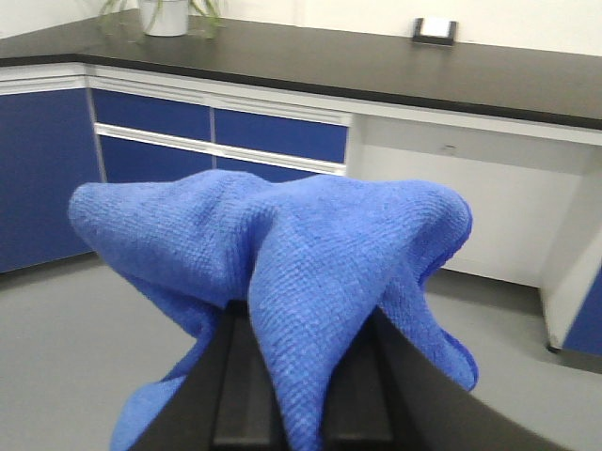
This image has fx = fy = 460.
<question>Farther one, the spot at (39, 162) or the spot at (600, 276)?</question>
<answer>The farther one is the spot at (39, 162).</answer>
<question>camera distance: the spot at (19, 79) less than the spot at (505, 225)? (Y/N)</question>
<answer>Y</answer>
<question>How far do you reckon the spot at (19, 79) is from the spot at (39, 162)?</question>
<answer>They're about 25cm apart.</answer>
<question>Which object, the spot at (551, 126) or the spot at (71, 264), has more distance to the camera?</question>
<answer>The spot at (71, 264).</answer>
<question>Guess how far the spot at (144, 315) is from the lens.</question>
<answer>149cm or so.</answer>
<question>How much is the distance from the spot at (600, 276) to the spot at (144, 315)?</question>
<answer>It's about 131cm.</answer>
